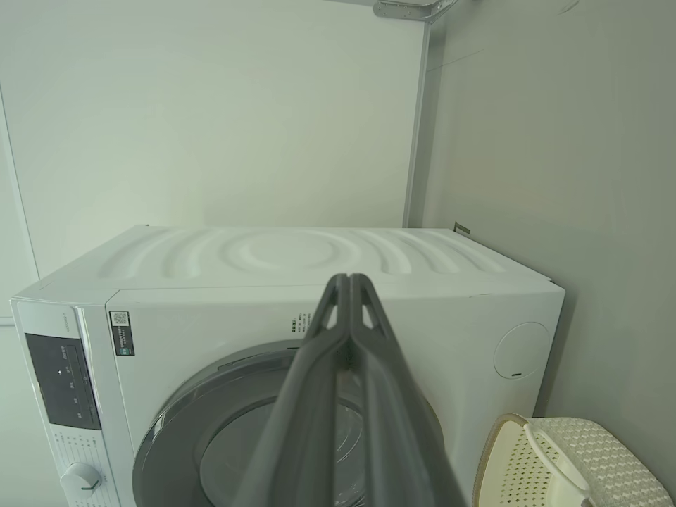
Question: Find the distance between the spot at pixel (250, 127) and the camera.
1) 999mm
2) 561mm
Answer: 1

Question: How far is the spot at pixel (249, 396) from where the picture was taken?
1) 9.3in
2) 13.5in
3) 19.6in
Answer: 3

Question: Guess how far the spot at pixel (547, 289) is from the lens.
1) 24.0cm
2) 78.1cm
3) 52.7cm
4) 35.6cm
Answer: 3

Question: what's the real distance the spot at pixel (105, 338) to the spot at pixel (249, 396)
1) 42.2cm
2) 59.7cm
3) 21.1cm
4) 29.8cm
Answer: 3

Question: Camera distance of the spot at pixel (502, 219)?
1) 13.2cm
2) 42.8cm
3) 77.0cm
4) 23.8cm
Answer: 3

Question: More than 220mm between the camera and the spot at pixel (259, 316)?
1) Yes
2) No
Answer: 1

